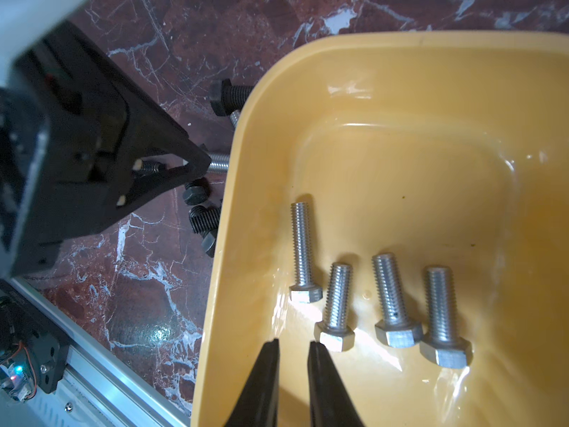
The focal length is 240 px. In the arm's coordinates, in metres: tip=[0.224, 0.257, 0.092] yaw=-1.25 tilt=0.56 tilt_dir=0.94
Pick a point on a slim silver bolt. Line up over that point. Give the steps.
Slim silver bolt: pixel (306, 291)
Where the gripper would land: (328, 295)
Error right in the image ≈ -0.014 m
Error up in the image ≈ 0.003 m
Image right, in the arm's axes = (cos(yaw), sin(yaw)) = (cos(-1.25), sin(-1.25)) = (0.315, -0.949)
Image up, in the arm's axes = (-sin(yaw), cos(yaw)) = (0.949, 0.315)
Move = error right × image right + error up × image up = -0.014 × (0.315, -0.949) + 0.003 × (0.949, 0.315) = (-0.002, 0.014) m
Goal = tip + move = (0.224, 0.257) + (-0.002, 0.014) = (0.222, 0.271) m
Length of the move = √((-0.002)² + 0.014²) = 0.014 m
Lined up before moving (within 0.02 m)? 0.014 < 0.02, so yes
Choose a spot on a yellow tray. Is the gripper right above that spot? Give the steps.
Yellow tray: pixel (457, 147)
Where the gripper would land: (328, 295)
Error right in the image ≈ 0.075 m
Error up in the image ≈ 0.088 m
Image right, in the arm's axes = (cos(yaw), sin(yaw)) = (cos(-1.25), sin(-1.25)) = (0.315, -0.949)
Image up, in the arm's axes = (-sin(yaw), cos(yaw)) = (0.949, 0.315)
Move = error right × image right + error up × image up = 0.075 × (0.315, -0.949) + 0.088 × (0.949, 0.315) = (0.107, -0.043) m
Goal = tip + move = (0.224, 0.257) + (0.107, -0.043) = (0.331, 0.214) m
Length of the move = √(0.107² + (-0.043)²) = 0.115 m
Lined up (within 0.02 m)? 0.115 ≥ 0.02, so no
